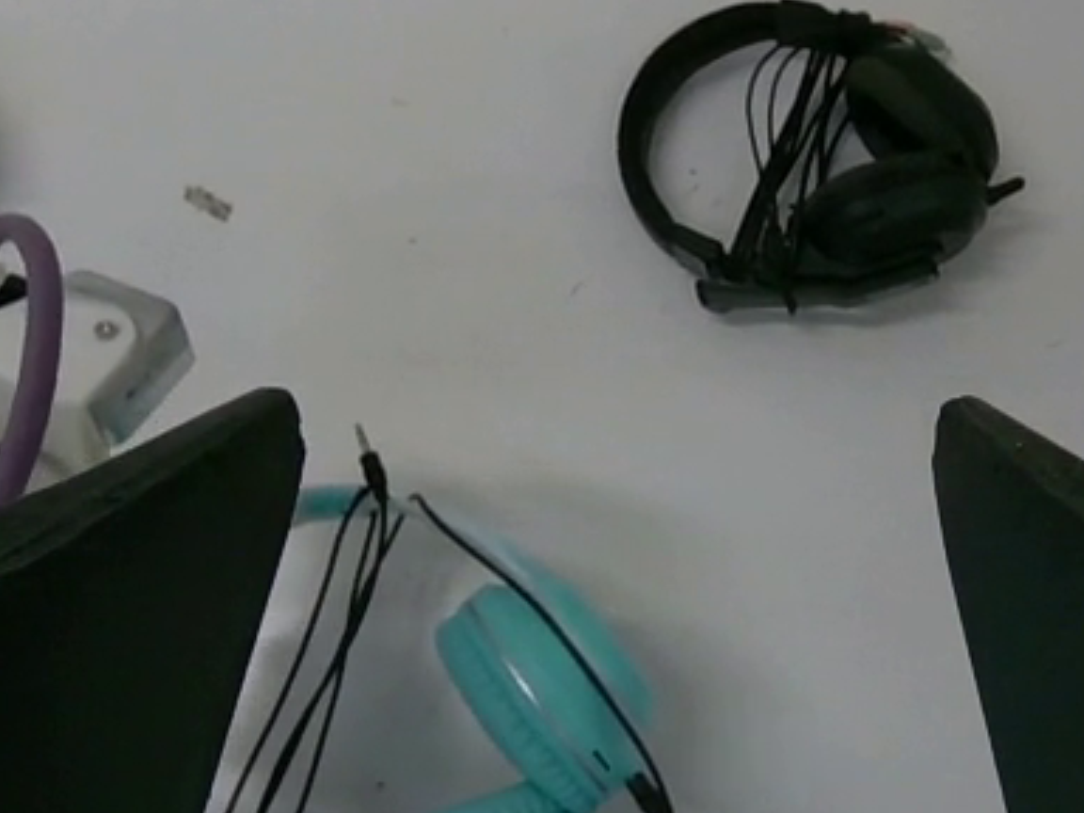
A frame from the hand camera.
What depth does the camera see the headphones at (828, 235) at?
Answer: 51.5 cm or so.
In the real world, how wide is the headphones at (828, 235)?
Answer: Best guess: 16.4 cm.
